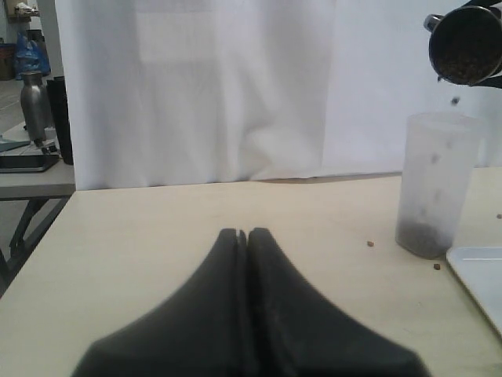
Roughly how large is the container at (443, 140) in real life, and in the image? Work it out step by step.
Physical span ≈ 18.4 cm
Edge pixels: (430, 258), (446, 113)
Span in pixels = √((446 − 430)² + (258 − 113)²) = 146 px
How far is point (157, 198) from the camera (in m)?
0.682
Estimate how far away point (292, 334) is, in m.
0.061
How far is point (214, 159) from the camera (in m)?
0.708
